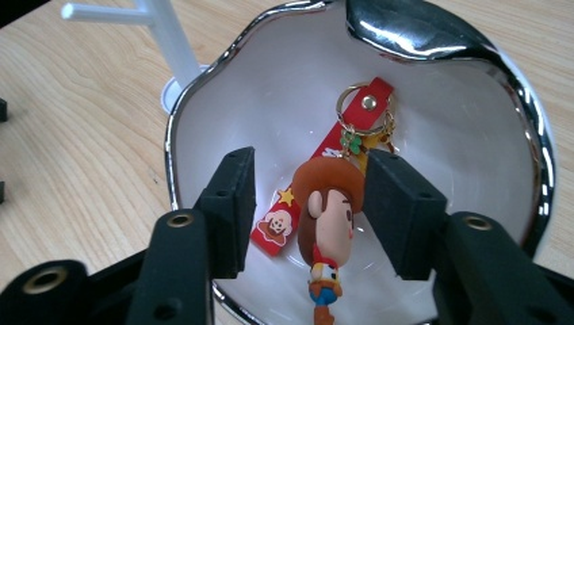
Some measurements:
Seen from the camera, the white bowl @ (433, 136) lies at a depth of 14.2 centimeters.
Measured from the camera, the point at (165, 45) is 18.7 centimeters away.
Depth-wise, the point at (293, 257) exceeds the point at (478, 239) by 9.2 centimeters.
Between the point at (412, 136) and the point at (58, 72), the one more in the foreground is the point at (412, 136).
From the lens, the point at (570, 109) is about 19.7 centimeters away.
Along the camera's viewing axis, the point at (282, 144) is 16.4 centimeters out.
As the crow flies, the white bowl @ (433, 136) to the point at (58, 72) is 34.6 centimeters.
